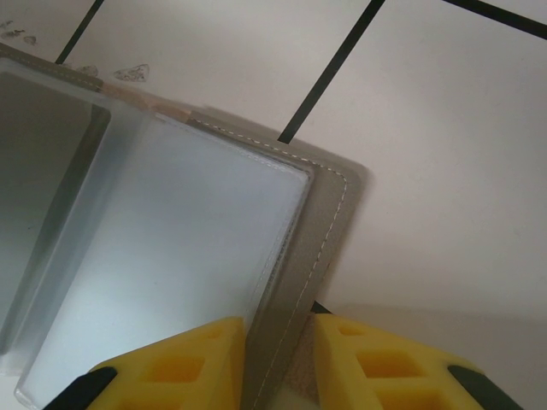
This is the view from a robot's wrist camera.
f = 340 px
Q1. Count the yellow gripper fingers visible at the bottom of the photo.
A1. There are two yellow gripper fingers.

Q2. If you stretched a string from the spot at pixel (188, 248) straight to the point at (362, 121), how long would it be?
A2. My estimate is 6.4 cm.

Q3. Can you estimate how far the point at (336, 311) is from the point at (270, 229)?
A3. It comes to 2.9 cm.

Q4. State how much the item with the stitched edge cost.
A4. I can't tell from the photo how much the stitched item cost.

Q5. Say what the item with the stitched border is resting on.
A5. The item with the stitched border is resting on a white surface with black lines.

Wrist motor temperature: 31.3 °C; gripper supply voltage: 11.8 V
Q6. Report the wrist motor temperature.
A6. The wrist motor temperature is 31.3 °C.

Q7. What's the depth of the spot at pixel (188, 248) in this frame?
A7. It's 10.0 cm away.

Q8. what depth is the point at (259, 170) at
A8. Estimated at 9.9 cm.

